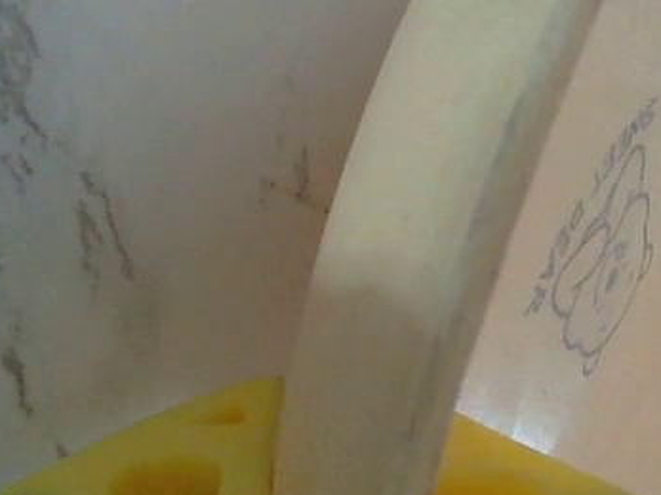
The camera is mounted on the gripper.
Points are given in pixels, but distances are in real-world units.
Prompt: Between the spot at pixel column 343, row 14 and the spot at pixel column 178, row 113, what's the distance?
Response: 0.025 m

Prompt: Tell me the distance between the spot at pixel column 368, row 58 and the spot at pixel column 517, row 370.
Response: 0.065 m

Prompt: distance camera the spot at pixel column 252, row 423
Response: 0.081 m

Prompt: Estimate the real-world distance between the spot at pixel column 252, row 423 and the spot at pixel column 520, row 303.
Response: 0.063 m

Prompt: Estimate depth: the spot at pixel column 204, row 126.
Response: 0.086 m

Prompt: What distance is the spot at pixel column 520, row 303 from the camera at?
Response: 0.128 m

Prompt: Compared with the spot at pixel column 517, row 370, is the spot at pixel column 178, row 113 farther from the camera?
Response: no

